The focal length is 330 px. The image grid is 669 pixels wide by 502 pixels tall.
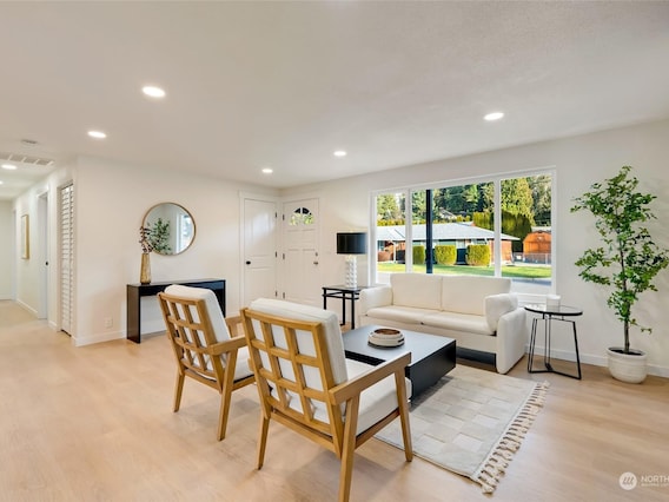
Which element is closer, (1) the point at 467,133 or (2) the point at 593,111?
(2) the point at 593,111

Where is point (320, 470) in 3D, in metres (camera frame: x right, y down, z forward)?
(-0.08, 1.20, 1.82)

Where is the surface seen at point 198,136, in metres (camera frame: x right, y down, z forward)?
(-1.40, -1.18, 3.40)

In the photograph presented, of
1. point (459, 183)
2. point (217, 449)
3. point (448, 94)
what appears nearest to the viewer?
point (217, 449)

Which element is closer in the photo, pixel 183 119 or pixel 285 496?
pixel 285 496

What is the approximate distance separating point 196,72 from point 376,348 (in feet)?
7.92

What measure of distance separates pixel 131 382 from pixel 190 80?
2600 millimetres

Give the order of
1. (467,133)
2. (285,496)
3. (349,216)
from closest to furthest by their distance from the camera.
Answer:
(285,496) < (467,133) < (349,216)

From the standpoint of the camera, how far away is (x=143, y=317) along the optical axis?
4.60 m

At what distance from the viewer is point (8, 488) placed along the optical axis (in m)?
1.67

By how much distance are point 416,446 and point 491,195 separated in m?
3.18

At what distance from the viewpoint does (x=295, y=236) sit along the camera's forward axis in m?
6.22

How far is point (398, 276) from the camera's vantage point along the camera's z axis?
454cm

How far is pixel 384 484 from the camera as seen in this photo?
1715mm

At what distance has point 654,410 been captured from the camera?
8.12 feet

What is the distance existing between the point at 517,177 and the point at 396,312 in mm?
2142

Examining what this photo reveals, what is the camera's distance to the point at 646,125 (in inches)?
125

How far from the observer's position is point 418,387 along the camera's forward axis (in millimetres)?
2582

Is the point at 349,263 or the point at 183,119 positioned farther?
the point at 349,263

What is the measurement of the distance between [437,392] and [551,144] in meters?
2.92

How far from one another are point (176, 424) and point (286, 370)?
48.0 inches

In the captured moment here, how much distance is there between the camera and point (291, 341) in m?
1.50

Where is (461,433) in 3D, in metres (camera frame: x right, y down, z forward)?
(0.82, 1.18, 2.17)
